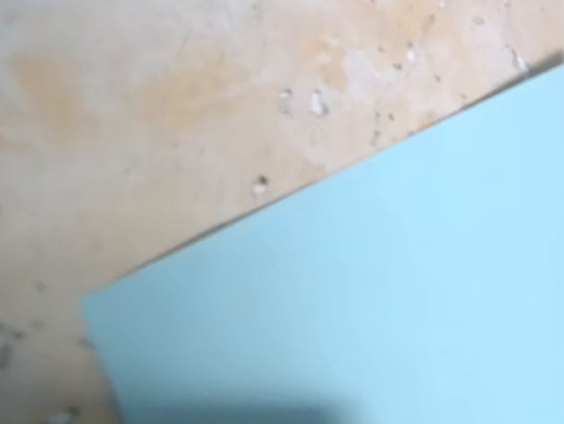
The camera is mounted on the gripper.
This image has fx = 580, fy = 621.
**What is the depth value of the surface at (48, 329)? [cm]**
~7.7 cm

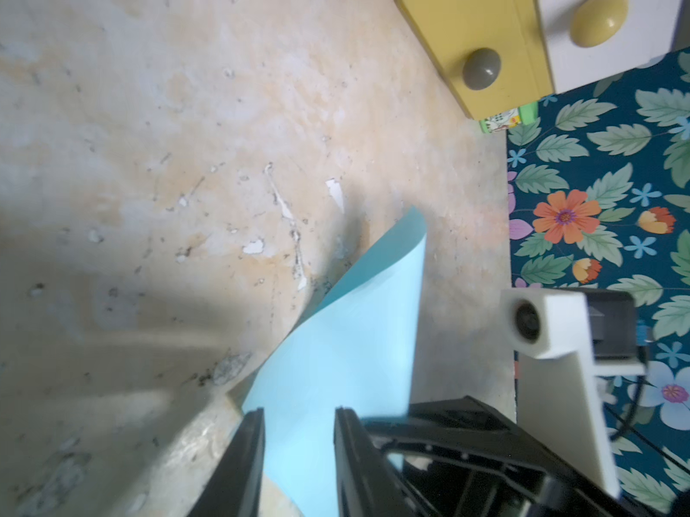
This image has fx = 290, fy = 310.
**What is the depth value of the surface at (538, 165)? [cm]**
~61.7 cm

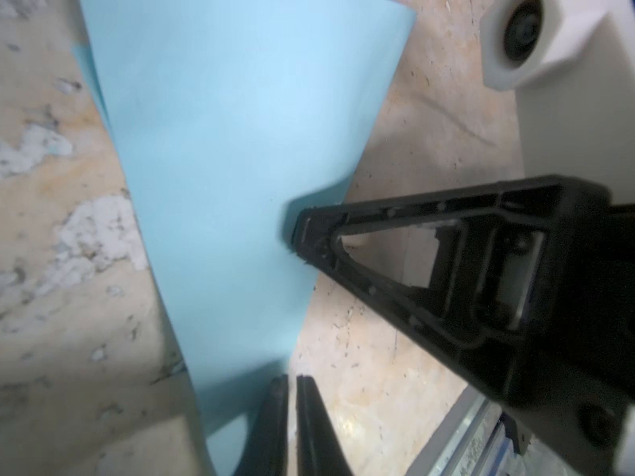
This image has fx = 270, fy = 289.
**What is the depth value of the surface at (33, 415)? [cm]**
~5.5 cm

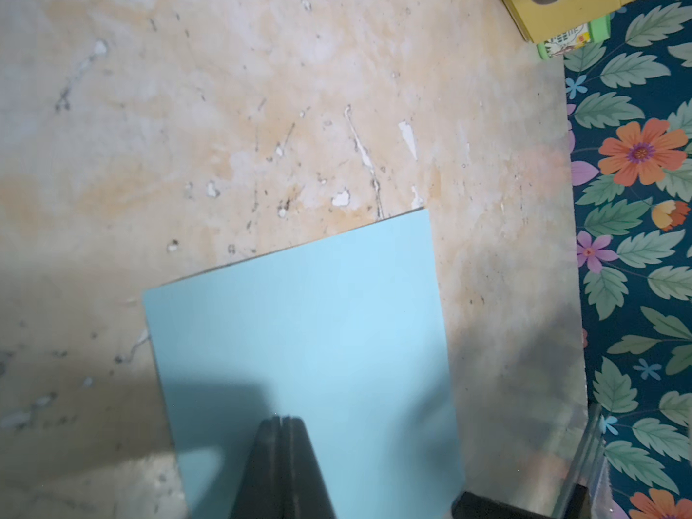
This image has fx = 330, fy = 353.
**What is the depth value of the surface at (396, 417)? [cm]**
~15.2 cm

